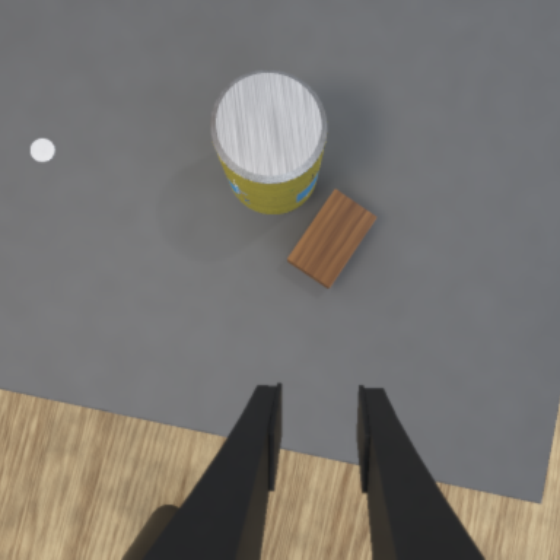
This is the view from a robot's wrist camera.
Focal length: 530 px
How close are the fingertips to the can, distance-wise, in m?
0.251
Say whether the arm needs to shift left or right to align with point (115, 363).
left
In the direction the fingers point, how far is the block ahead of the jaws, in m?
0.314
